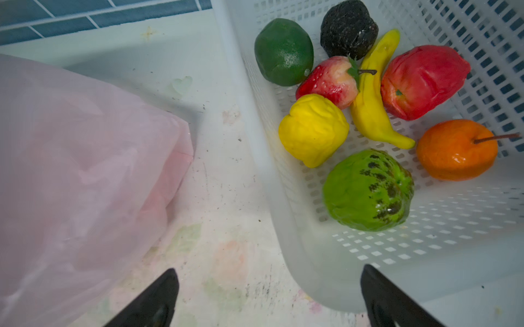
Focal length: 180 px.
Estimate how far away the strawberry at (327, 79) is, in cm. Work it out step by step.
Physical size ≈ 5.4 cm
Edges: (309, 75), (356, 86)
Size in pixels = √((356 - 309)² + (86 - 75)²) = 48 px
Distance = focal length × physical size / size in pixels = 180 × 5.4 / 48 = 20.3 cm
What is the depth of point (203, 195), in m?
0.24
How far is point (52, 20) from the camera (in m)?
0.35
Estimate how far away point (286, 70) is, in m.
0.22
